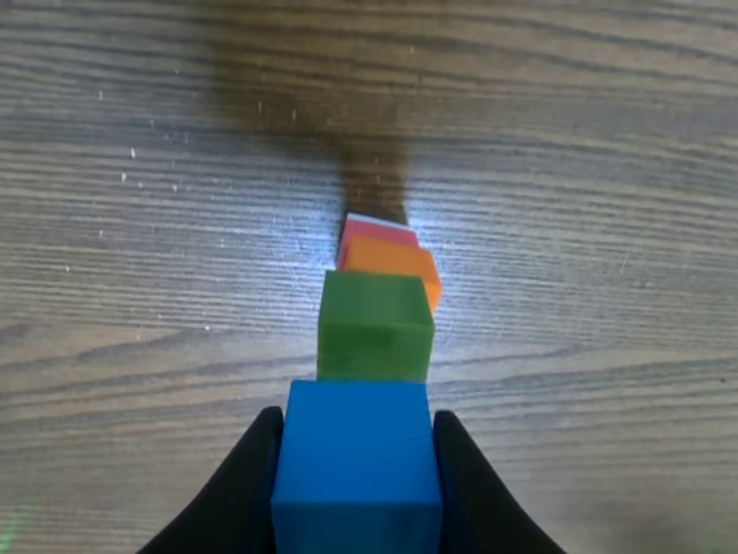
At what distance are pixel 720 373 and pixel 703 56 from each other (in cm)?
14.6

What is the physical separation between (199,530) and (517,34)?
186mm

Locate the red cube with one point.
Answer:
(372, 228)

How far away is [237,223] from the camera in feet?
0.684

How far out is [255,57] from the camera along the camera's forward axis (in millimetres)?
184

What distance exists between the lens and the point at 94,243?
0.211 meters

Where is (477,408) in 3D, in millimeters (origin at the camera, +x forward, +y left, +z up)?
(249, -53, -65)

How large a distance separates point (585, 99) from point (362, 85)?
84mm

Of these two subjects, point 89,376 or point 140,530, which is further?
point 140,530

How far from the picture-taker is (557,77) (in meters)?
0.189

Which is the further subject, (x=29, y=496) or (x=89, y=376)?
(x=29, y=496)

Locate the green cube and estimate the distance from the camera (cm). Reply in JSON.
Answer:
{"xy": [375, 327], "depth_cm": 11.4}

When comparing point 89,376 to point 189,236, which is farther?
point 89,376

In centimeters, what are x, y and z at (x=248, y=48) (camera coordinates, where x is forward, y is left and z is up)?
(18.3, 4.4, 8.4)

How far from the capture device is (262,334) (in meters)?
0.230

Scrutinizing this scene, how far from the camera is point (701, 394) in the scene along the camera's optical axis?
24.8 centimetres

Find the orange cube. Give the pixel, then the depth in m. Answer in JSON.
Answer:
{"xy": [394, 257], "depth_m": 0.158}

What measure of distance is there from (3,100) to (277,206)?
4.36 inches

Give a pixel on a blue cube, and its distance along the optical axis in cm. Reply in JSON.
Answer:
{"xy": [357, 471], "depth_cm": 8.0}

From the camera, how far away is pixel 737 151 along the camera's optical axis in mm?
202

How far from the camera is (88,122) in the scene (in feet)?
0.629
